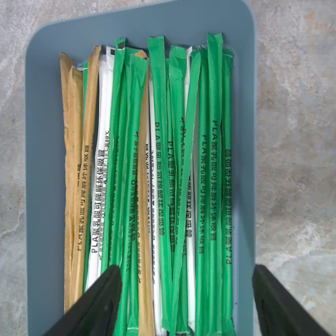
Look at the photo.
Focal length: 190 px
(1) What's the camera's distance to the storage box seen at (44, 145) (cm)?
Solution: 19.2 centimeters
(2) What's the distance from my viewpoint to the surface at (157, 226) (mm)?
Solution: 169 millimeters
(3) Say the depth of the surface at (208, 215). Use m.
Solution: 0.152 meters
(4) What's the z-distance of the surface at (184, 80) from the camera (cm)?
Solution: 16.4 centimeters
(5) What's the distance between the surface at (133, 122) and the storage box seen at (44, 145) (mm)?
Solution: 91 millimeters
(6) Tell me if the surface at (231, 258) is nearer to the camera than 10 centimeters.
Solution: no
